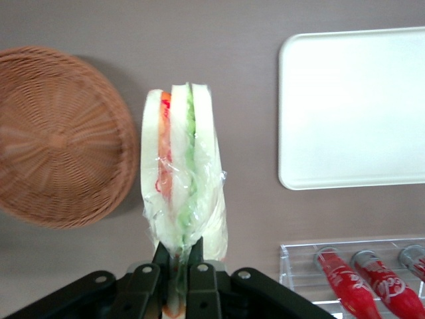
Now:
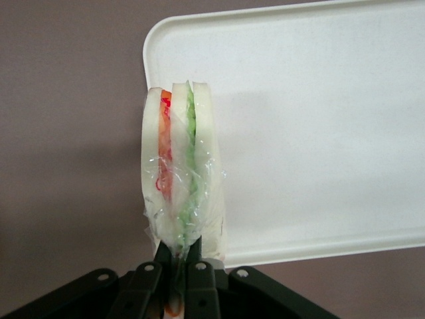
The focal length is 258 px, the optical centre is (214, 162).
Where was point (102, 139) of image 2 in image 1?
[246, 103]
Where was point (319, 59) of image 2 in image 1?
[385, 61]
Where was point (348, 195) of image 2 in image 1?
[392, 149]
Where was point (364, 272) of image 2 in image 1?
[397, 201]
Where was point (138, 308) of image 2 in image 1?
on the gripper
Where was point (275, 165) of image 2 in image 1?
[349, 126]
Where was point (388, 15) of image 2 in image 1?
out of view
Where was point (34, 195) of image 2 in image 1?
hidden
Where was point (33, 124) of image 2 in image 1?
hidden
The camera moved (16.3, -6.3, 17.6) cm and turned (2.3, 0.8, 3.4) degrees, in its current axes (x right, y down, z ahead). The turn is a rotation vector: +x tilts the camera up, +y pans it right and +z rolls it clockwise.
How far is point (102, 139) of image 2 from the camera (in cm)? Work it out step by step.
Match in image 1: (246, 103)
Lens distortion: small
Corrected for the turn = (246, 103) rotated by (-2.3, -0.8, -3.4) degrees = (239, 112)
Disparity in x = 239 - 102 = 137 px
Pixels from centre = 239 - 214 = 25 px
Depth = (focal length * move right - pixels from centre * move ahead) / disparity = (258 * 16.3 - 25 * 17.6) / 137 = (4205.4 - 440) / 137 = 3765.4 / 137 = 27.5 cm
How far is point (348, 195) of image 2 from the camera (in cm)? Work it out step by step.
Match in image 1: (392, 149)
Lens distortion: small
Corrected for the turn = (392, 149) rotated by (-2.3, -0.8, -3.4) degrees = (386, 149)
Disparity in y = 149 - 195 = -46 px
Pixels from centre = 149 - 162 = -13 px
Depth = (focal length * move down - pixels from centre * move ahead) / disparity = (258 * (-6.3) - (-13) * 17.6) / (-46) = (-1625.4 - (-228.8)) / (-46) = -1396.6 / (-46) = 30.4 cm
